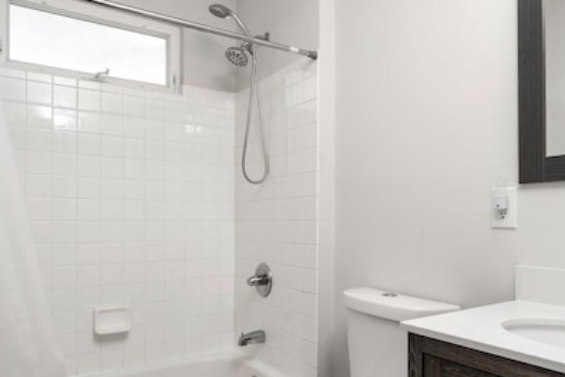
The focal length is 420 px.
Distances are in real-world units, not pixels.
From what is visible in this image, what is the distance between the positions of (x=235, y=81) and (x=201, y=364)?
166cm

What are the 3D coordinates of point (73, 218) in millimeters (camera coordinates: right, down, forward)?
(-1028, 151, 2077)

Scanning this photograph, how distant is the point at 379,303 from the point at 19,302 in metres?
1.20

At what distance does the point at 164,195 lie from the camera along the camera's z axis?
91.6 inches

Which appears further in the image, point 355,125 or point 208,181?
point 208,181

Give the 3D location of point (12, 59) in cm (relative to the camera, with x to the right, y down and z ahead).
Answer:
(-127, -60, 204)

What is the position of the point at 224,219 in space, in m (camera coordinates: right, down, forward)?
(-0.35, 0.19, 2.51)

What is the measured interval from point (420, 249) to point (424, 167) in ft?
0.99

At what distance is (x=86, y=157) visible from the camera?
2.13 meters

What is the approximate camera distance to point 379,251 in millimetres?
1720

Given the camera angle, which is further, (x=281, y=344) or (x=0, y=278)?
(x=281, y=344)

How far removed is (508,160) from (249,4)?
1822 mm

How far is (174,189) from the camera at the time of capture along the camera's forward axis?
236 centimetres

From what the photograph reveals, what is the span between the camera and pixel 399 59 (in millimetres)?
1694

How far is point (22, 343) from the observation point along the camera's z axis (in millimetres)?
1366

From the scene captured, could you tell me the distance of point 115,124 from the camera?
222 centimetres

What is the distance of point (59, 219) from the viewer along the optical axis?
2.04 metres

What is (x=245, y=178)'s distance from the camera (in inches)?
95.6

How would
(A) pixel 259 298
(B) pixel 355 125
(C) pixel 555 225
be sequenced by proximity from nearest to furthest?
(C) pixel 555 225, (B) pixel 355 125, (A) pixel 259 298

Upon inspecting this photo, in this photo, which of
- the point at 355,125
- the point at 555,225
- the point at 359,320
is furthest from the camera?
the point at 355,125

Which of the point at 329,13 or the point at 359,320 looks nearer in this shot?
the point at 359,320

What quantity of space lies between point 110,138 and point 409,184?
1.50 meters

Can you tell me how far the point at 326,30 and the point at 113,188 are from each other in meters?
1.31
